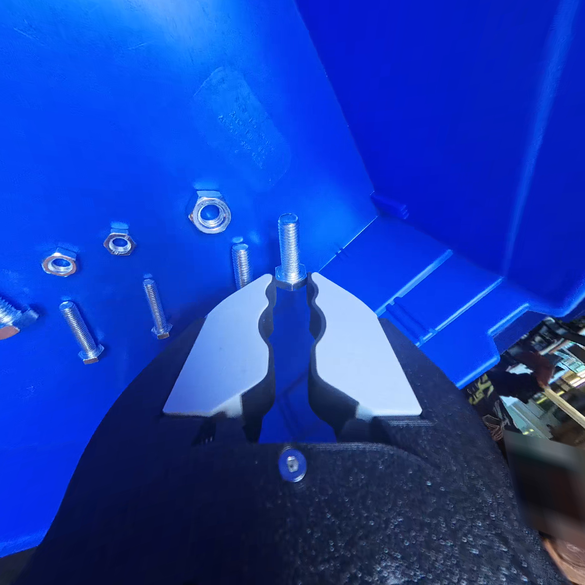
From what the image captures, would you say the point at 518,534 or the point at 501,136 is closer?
the point at 518,534

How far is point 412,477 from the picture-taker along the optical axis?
4.8 cm

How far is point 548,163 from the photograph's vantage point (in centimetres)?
6.1

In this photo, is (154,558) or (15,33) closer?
(154,558)

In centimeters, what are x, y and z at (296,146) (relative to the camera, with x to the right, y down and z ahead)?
(0.2, -6.6, 11.2)

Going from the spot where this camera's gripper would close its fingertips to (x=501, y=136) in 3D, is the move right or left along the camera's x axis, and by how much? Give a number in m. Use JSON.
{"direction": "right", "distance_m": 0.055}

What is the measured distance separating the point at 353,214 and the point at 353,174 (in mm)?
25

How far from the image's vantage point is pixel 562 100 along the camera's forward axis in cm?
4.9

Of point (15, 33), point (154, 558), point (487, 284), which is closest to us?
point (154, 558)

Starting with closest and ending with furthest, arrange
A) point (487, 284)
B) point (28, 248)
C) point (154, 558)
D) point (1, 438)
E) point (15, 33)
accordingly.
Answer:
point (154, 558) → point (15, 33) → point (28, 248) → point (487, 284) → point (1, 438)

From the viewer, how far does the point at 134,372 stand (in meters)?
0.157

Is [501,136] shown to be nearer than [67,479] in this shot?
Yes

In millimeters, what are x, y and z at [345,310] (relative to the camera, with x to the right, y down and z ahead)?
(21, 7, 99)

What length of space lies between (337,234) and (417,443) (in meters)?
0.124

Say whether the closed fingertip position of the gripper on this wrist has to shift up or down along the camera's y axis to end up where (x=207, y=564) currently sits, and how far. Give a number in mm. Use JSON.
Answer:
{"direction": "down", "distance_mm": 50}

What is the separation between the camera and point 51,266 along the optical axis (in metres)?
0.095

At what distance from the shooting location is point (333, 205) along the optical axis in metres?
0.143

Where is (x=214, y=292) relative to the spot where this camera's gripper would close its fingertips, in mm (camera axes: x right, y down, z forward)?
(-46, 8, 0)

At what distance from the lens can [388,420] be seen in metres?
0.062

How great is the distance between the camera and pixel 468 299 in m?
0.121

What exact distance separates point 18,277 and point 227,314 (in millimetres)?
82

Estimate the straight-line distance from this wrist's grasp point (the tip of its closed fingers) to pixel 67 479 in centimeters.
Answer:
19.4

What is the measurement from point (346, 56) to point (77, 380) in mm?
199

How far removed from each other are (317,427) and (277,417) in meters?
0.027

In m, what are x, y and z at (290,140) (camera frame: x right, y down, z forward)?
(-0.001, -0.067, 0.108)

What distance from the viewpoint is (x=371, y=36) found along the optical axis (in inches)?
2.70

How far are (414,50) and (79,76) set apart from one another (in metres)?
0.093
